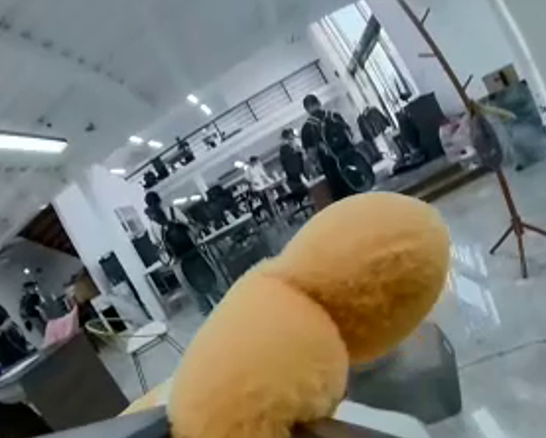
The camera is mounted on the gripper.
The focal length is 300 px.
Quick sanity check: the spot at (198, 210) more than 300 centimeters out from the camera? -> yes
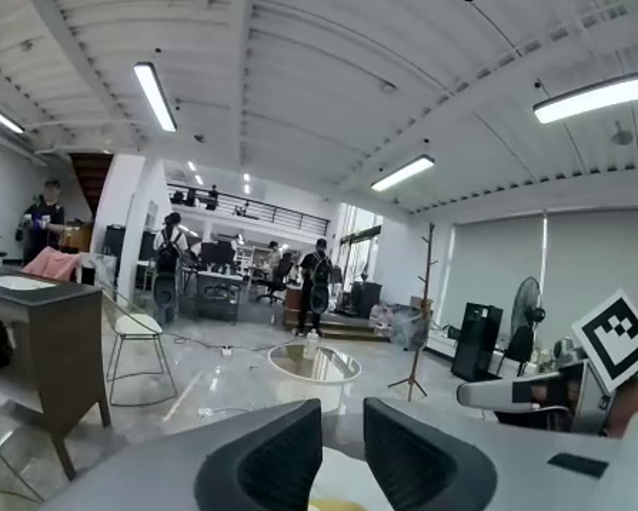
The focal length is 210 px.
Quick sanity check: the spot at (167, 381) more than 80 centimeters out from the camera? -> yes
